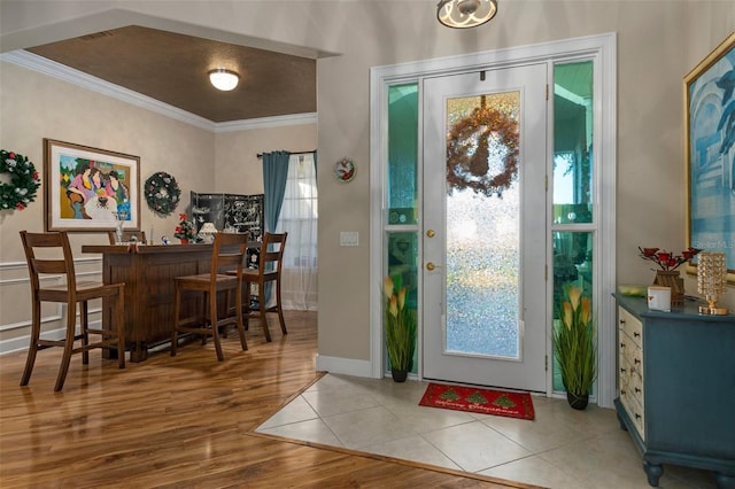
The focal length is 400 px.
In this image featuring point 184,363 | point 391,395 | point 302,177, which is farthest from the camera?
point 302,177

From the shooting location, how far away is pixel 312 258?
19.0 ft

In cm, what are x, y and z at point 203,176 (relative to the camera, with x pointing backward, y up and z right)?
(-615, 105, -252)

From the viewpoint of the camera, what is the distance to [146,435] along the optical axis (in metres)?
2.20

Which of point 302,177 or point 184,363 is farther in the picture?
point 302,177

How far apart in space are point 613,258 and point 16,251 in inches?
199

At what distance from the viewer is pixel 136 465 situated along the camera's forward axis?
1913mm

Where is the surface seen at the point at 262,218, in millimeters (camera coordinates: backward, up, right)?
(-6008, 388, -1579)

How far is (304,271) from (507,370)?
3640mm

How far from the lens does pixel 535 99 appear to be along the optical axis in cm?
270

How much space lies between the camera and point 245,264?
5.54 metres

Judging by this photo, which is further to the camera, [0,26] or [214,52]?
[214,52]

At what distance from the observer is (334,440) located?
2150mm

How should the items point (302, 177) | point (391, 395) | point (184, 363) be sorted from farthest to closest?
1. point (302, 177)
2. point (184, 363)
3. point (391, 395)

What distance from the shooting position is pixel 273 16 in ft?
9.63

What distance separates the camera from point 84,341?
3.40 meters

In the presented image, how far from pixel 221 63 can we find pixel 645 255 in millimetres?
4019

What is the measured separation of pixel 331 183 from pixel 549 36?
183cm

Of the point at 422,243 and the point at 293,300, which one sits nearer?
the point at 422,243

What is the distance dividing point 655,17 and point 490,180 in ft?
4.44

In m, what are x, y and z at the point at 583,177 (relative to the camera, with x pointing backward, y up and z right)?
(-2.62, 0.44, 1.42)

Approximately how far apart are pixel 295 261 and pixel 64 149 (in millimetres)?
2986

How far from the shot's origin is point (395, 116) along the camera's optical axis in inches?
120
